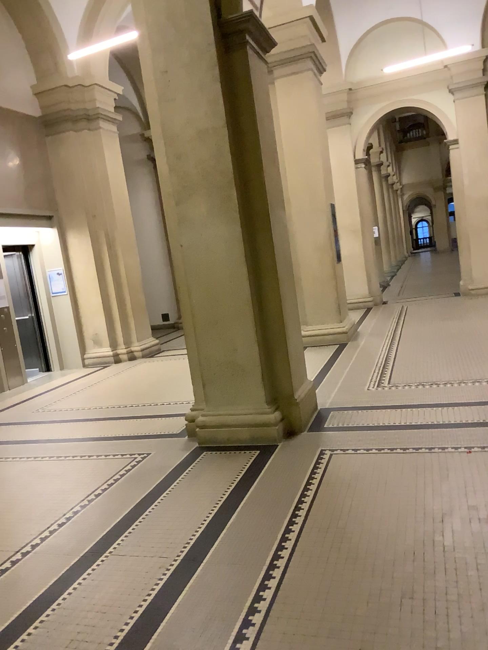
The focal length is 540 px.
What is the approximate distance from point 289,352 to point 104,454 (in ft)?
5.68

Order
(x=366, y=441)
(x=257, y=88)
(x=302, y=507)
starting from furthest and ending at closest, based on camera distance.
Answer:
(x=257, y=88), (x=366, y=441), (x=302, y=507)

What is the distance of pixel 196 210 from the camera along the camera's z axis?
4.19 metres

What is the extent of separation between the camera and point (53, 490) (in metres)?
3.82

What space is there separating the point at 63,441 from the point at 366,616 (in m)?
3.56

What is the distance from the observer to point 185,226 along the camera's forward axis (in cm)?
425

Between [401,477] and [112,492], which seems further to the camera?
[112,492]

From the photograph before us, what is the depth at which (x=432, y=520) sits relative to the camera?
8.75ft

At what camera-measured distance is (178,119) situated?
4133 mm

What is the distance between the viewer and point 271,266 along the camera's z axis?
4.30m

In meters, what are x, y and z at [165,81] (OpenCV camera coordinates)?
(-0.59, -1.81, 4.11)

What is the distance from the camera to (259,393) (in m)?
4.26

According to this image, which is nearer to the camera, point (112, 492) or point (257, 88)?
point (112, 492)

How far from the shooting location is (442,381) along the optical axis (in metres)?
4.97

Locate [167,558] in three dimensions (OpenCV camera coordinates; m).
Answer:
(-0.38, 1.20, 2.70)

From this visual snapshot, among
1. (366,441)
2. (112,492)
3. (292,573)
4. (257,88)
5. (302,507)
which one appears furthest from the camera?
(257,88)

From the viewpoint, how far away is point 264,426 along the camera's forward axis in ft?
13.9

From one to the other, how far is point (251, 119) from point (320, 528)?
2.97 metres

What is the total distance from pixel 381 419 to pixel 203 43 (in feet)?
10.4

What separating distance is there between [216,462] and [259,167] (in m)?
2.26

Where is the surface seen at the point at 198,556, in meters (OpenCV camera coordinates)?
(-0.22, 1.18, 2.68)

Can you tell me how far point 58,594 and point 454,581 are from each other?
5.86 ft

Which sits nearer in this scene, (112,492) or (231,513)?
(231,513)
